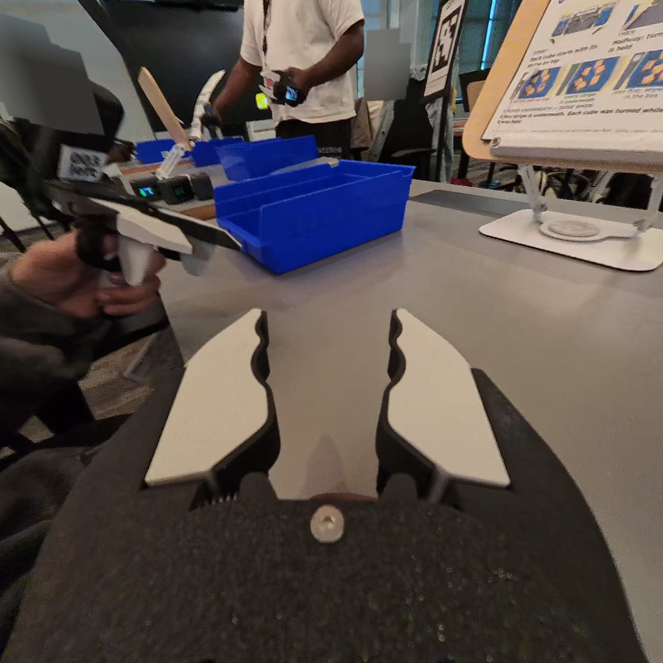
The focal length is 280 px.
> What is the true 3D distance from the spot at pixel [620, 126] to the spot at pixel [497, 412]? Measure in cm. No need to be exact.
I get 42 centimeters.
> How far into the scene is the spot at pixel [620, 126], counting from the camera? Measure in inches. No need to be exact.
12 inches.
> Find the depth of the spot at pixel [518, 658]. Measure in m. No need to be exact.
Roughly 0.04 meters from the viewpoint.
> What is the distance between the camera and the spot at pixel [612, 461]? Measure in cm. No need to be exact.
Close to 17 centimeters.
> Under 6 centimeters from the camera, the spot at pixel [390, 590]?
yes
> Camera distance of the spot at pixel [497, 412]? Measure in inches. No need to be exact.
3 inches or so.
